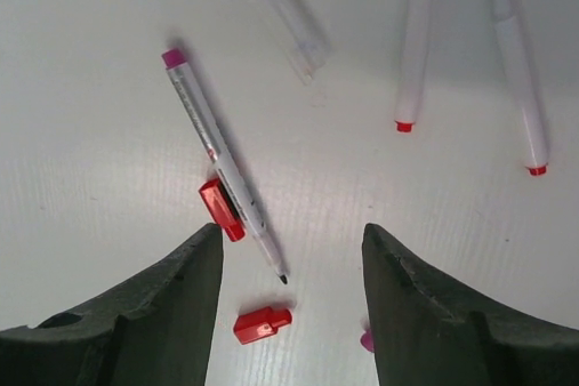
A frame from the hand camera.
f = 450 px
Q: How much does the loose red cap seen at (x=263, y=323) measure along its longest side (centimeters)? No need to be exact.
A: close to 4 cm
